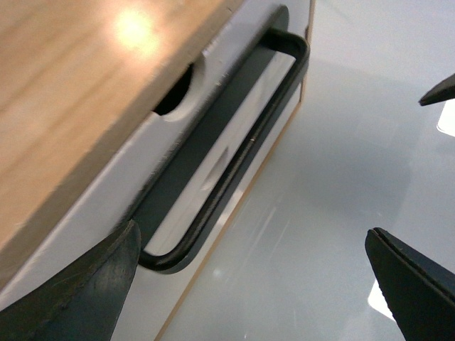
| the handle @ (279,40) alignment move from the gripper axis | Right: 0.025 metres and up: 0.053 metres |
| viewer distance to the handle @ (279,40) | 0.183 metres |
